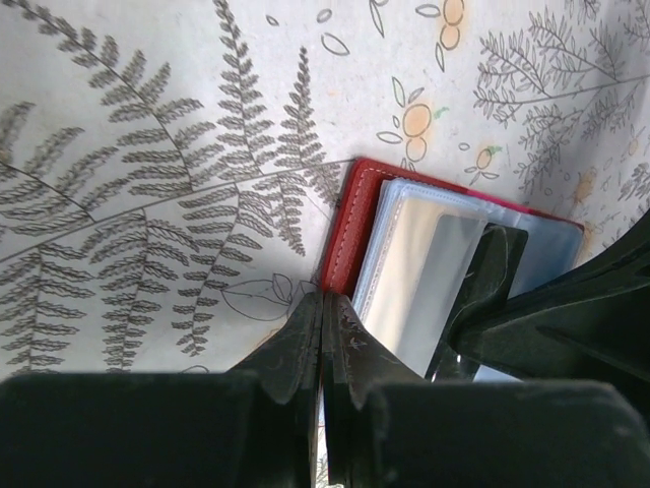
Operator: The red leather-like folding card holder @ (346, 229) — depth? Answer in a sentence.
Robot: From where the picture was taken, the red leather-like folding card holder @ (346, 229) is about 14.6 centimeters away.
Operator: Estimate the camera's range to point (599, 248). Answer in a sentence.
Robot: In camera coordinates, point (599, 248) has a depth of 26.4 centimeters.
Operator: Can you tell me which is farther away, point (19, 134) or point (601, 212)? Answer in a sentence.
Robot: Of point (19, 134) and point (601, 212), the more remote from the camera is point (601, 212).
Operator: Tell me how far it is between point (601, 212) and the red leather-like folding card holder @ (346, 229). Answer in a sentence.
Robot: As the crow flies, point (601, 212) to the red leather-like folding card holder @ (346, 229) is 18.7 centimeters.
